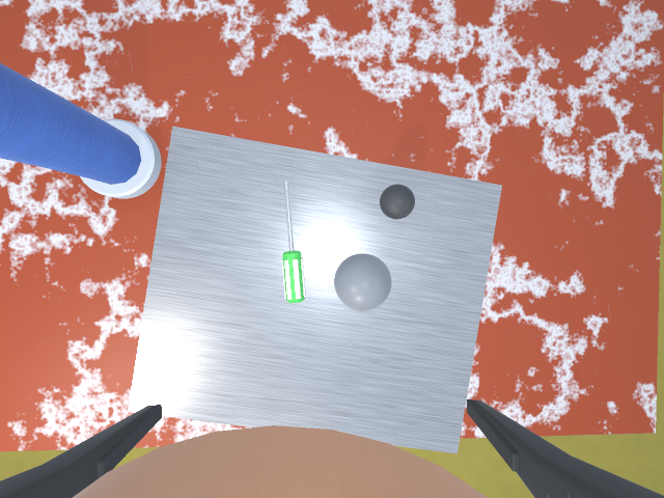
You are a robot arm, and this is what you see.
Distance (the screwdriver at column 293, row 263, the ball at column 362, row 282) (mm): 89
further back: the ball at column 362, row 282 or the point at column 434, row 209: point at column 434, row 209
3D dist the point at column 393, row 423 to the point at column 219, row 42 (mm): 524
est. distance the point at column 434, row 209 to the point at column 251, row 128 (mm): 250
